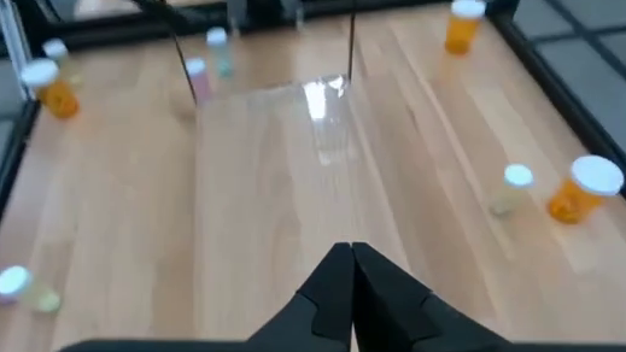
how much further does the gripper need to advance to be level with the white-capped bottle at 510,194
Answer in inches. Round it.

Approximately 11 in.

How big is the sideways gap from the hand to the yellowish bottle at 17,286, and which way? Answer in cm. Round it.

Left 27 cm.

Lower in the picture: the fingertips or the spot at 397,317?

The spot at 397,317.

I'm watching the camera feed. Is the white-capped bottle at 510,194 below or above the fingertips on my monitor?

Above.

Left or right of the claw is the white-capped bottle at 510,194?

Right.

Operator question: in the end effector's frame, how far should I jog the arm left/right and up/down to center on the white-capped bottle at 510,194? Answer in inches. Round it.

Right 8 in, then down 3 in.

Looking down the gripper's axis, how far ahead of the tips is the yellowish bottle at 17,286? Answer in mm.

Approximately 200 mm.

